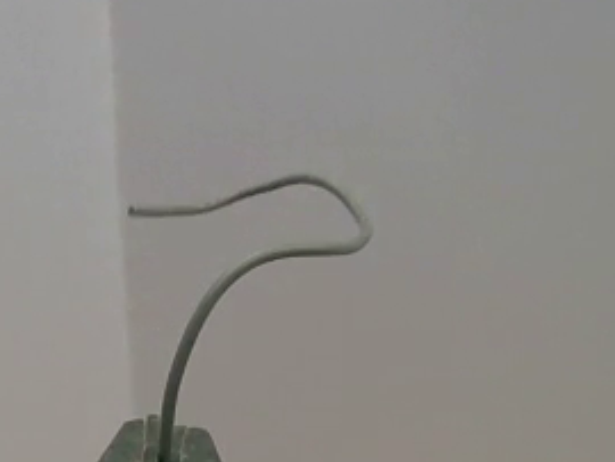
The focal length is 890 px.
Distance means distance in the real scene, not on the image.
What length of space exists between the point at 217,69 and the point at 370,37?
0.336 ft

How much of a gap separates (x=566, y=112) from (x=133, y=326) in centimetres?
34.1

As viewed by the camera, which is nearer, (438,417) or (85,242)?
(85,242)

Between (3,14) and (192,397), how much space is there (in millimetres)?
333

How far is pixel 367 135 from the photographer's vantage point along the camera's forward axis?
2.010 feet

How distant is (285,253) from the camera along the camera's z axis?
642 millimetres

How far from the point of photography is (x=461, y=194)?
616mm

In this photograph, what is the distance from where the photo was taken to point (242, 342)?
2.200 ft

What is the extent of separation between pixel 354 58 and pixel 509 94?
10.0cm

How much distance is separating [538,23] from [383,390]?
271 millimetres

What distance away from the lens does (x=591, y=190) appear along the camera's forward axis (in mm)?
604

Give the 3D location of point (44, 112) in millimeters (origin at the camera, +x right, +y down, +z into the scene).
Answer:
(-158, -71, 532)

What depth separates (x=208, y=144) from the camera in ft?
2.066

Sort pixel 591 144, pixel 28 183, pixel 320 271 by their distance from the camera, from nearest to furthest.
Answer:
pixel 28 183 → pixel 591 144 → pixel 320 271

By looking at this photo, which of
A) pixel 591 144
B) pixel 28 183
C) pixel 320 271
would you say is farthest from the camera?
pixel 320 271

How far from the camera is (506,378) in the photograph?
2.134 feet

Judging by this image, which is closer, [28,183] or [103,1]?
[28,183]

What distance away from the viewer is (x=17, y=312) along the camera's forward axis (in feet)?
1.640

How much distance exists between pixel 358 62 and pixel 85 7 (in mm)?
182

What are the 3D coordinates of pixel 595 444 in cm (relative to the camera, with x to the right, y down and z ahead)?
(20.7, 15.5, 65.6)

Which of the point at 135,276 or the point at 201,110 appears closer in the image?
the point at 201,110

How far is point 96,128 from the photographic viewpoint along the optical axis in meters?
0.619

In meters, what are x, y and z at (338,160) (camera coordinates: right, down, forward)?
(0.019, -0.046, 0.621)
